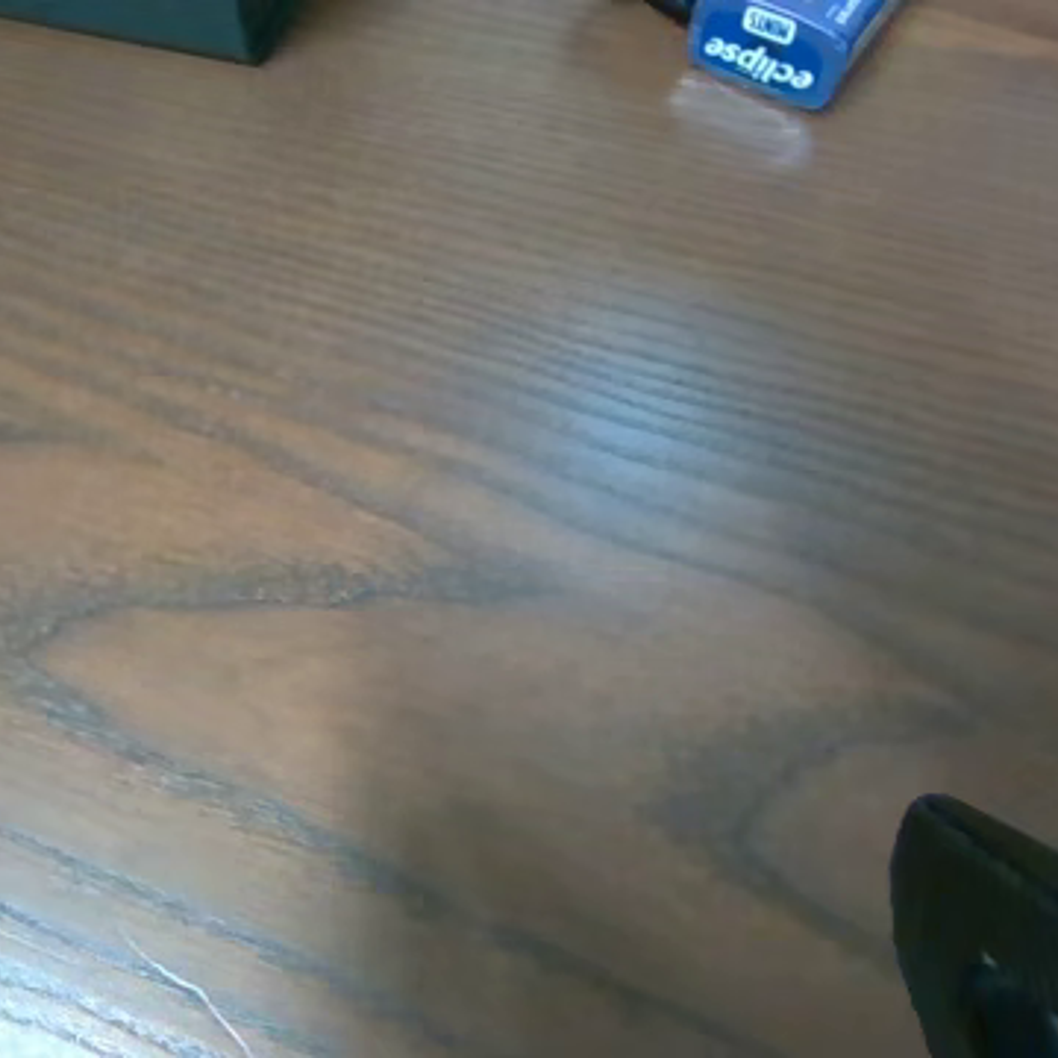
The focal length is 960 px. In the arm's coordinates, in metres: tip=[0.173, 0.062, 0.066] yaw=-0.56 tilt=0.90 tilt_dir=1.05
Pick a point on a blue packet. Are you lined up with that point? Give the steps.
Blue packet: at (780, 45)
Going straight down, the gripper lands at: (435, 933)
Error right in the picture ≈ 0.087 m
Error up in the picture ≈ 0.198 m
Picture right, in the arm's axes = (cos(yaw), sin(yaw)) = (cos(-0.56), sin(-0.56)) = (0.847, -0.531)
Picture up, in the arm's axes = (-sin(yaw), cos(yaw)) = (0.531, 0.847)
Move = error right × picture right + error up × picture up = 0.087 × (0.847, -0.531) + 0.198 × (0.531, 0.847) = (0.179, 0.122) m
Target = tip + move = (0.173, 0.062) + (0.179, 0.122) = (0.352, 0.184) m
Distance to move = √(0.179² + 0.122²) = 0.217 m
Lined up (within 0.02 m)? 0.217 ≥ 0.02, so no
